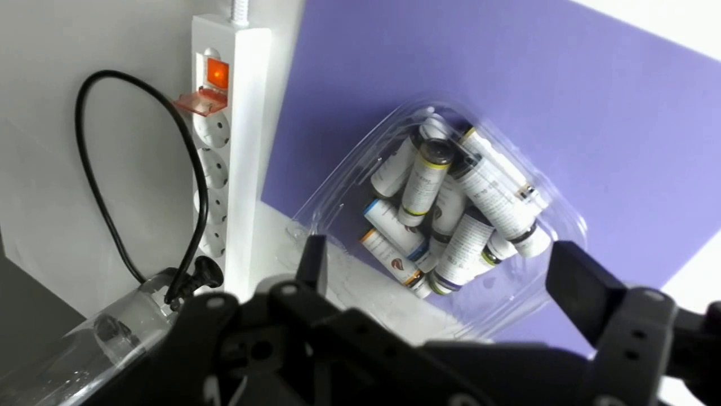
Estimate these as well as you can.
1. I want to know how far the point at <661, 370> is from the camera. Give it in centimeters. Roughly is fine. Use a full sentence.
The camera sees the point at <661, 370> at a depth of 8 centimeters.
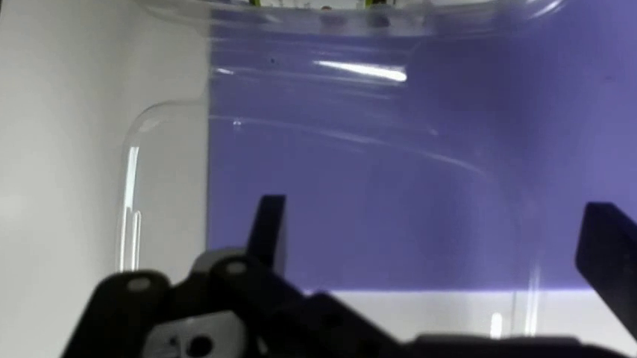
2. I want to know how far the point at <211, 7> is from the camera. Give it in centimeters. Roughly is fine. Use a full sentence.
The camera sees the point at <211, 7> at a depth of 27 centimeters.
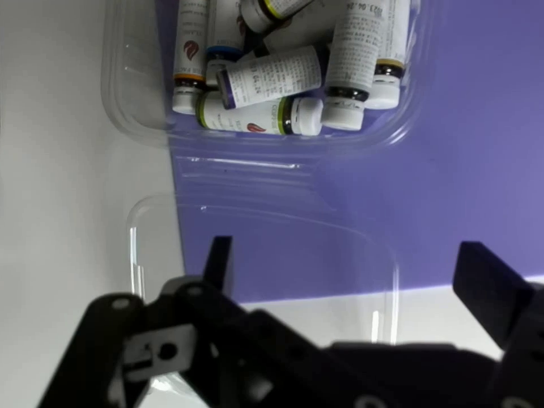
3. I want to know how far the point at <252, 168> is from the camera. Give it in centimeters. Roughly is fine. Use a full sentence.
The camera sees the point at <252, 168> at a depth of 28 centimeters.
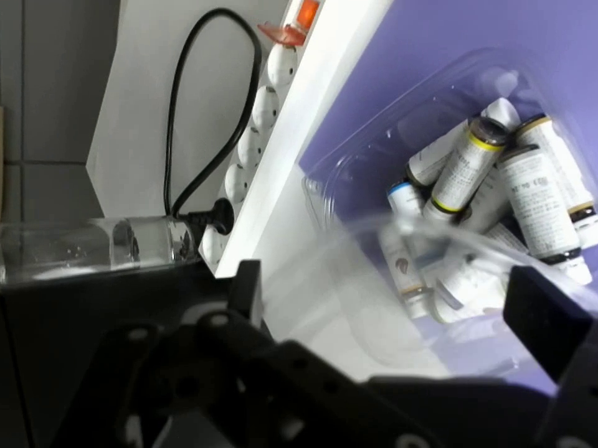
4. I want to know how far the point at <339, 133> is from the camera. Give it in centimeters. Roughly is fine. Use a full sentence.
The camera sees the point at <339, 133> at a depth of 41 centimeters.
